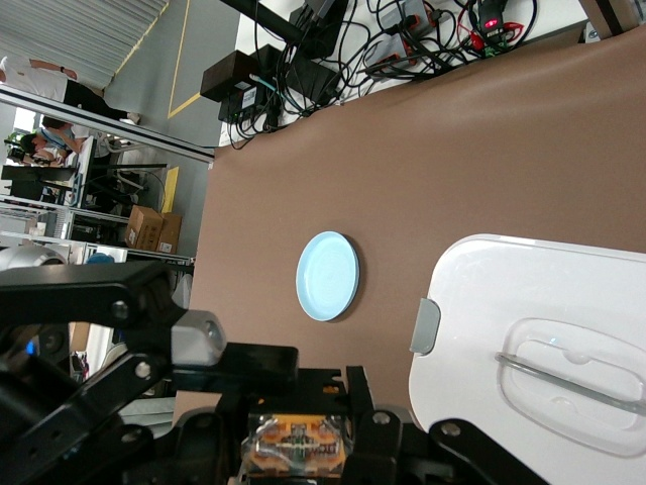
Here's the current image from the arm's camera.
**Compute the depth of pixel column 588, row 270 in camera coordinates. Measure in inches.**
13.6

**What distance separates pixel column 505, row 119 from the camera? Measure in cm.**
58.6

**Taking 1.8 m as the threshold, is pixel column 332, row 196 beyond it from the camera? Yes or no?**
no

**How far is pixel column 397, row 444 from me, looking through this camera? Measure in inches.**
4.1

